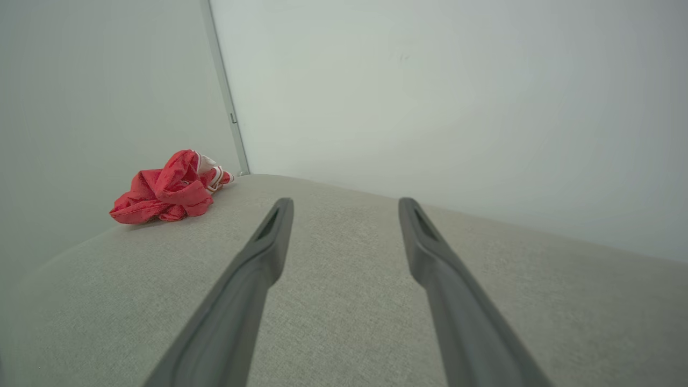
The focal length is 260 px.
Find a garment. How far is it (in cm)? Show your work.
Pixel: (170, 192)
Edge pixels: (158, 169), (183, 218)
Size in pixels = √((183 − 158)² + (218 − 169)²) = 55 px
True size ≈ 9.2 cm
Depth = focal length × true size / size in pixels = 260 × 9.2 / 55 = 43.5 cm
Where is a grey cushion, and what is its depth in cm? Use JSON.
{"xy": [588, 299], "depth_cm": 24.6}
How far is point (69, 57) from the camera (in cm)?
57.5
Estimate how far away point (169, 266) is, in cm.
33.9
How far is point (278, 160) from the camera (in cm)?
92.2
